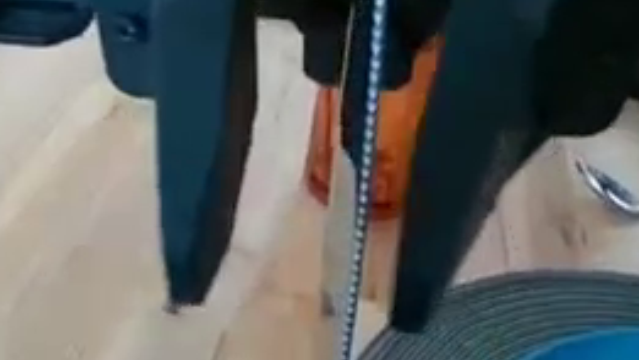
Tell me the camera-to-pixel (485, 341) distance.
approximately 14.8 inches
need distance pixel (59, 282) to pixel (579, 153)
approximately 14.7 inches
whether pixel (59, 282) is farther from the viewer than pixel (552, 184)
no
